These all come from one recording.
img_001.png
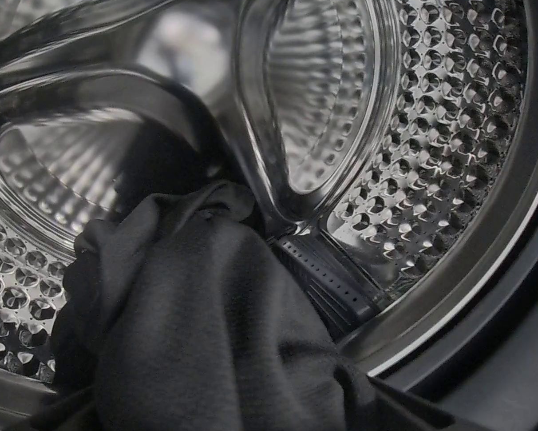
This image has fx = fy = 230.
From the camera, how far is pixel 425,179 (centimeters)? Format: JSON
{"estimate_cm": 22.9}
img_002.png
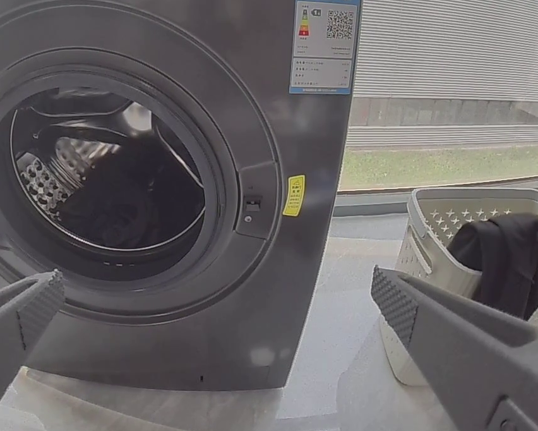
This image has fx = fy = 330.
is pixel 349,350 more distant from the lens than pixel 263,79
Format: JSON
{"estimate": true}
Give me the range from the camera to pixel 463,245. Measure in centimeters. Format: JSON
{"estimate_cm": 51.8}
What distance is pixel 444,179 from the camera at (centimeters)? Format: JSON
{"estimate_cm": 126.1}
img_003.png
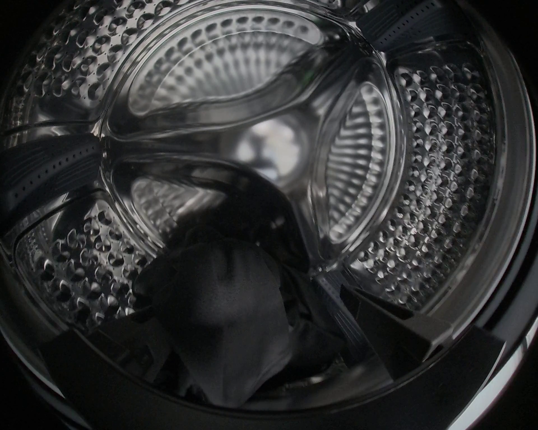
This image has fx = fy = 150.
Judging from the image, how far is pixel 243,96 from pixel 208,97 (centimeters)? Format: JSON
{"estimate_cm": 4.4}
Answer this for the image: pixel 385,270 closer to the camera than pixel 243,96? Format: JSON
{"estimate": false}
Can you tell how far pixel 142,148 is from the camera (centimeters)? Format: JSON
{"estimate_cm": 15.0}
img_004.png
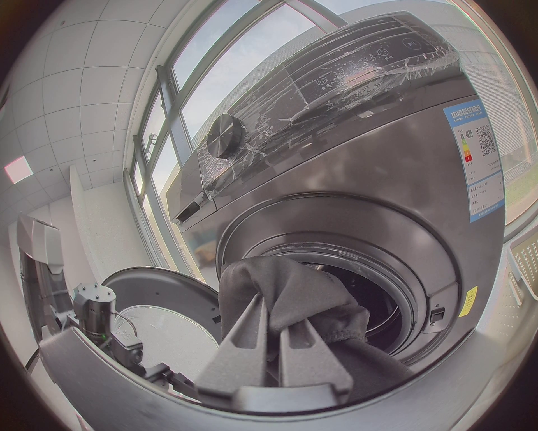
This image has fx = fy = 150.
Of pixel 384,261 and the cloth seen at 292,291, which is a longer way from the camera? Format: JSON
{"estimate": "pixel 384,261"}
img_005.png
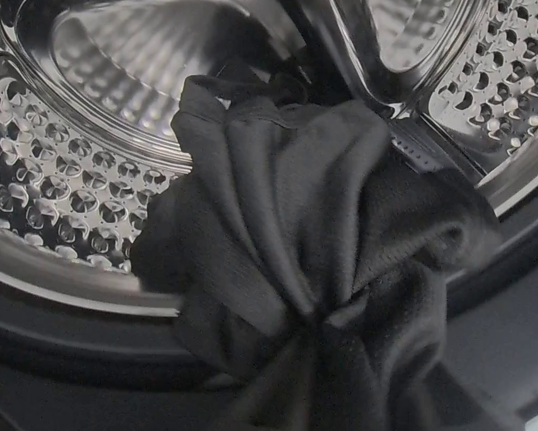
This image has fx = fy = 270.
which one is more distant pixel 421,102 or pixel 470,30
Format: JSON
{"estimate": "pixel 421,102"}
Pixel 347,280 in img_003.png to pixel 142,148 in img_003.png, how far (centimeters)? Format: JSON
{"estimate_cm": 39.5}
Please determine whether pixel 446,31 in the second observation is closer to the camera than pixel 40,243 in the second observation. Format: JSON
{"estimate": false}
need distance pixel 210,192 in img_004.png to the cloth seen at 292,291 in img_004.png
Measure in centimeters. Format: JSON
{"estimate_cm": 19.7}
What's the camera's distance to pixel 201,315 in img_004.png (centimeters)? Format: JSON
{"estimate_cm": 26.9}
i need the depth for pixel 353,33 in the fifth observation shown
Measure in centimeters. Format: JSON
{"estimate_cm": 21.8}
